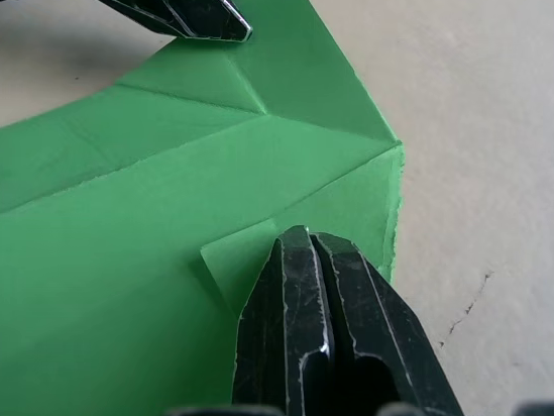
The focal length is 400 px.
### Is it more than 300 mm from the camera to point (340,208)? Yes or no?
No.

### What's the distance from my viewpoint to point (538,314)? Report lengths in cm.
Close to 10.1 cm.

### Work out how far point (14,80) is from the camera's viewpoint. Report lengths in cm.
14.3 cm, roughly.

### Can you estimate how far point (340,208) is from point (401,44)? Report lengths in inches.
Approximately 3.1 in.

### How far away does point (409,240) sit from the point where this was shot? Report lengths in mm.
The camera is 111 mm from point (409,240).

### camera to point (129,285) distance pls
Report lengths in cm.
Point (129,285) sits about 10.2 cm away.

